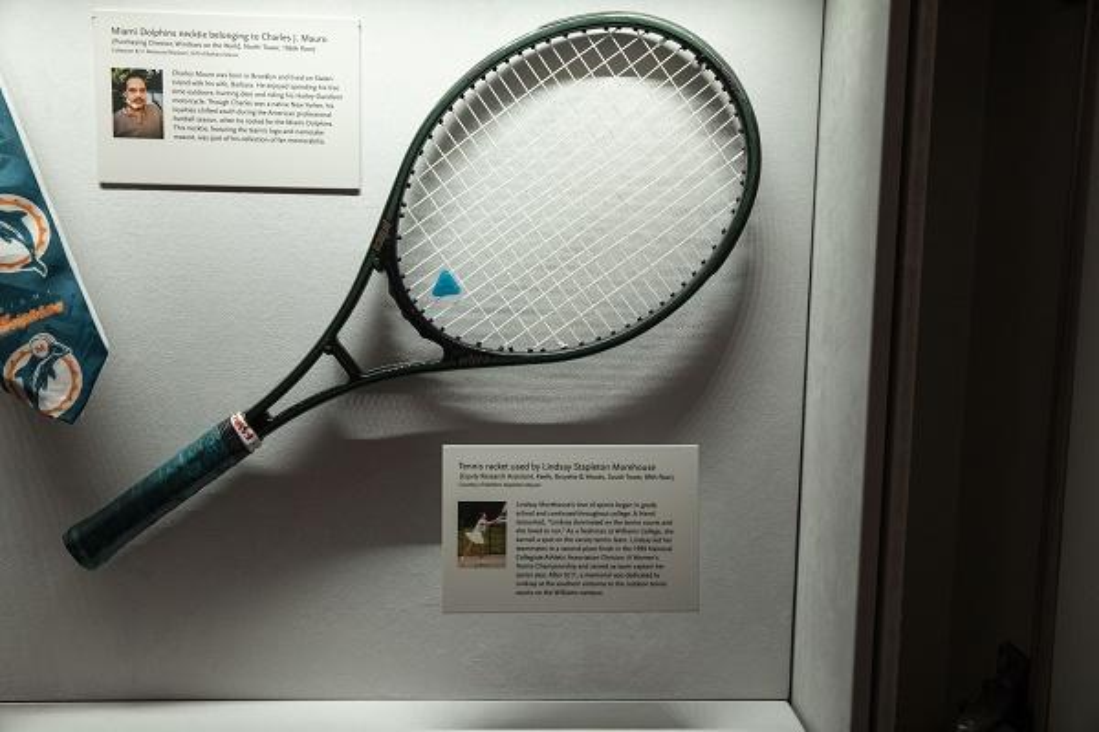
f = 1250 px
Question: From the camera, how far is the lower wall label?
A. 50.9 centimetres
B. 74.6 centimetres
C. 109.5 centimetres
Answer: C

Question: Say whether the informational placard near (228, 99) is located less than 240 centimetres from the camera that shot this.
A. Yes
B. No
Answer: A

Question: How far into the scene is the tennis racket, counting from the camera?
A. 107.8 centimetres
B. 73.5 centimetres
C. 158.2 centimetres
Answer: A

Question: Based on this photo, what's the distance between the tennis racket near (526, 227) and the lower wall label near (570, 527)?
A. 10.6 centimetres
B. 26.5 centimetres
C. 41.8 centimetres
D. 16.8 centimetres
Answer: B

